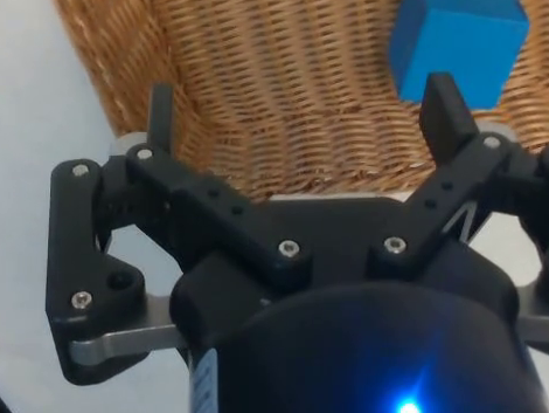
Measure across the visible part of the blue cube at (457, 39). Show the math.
Physical size ≈ 7.0 cm
Edge pixels: (392, 29), (520, 49)
Size in pixels = √((520 - 392)² + (49 - 29)²) = 130 px
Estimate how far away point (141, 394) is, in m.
0.673
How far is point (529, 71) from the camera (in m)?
0.406
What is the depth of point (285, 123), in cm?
44.0
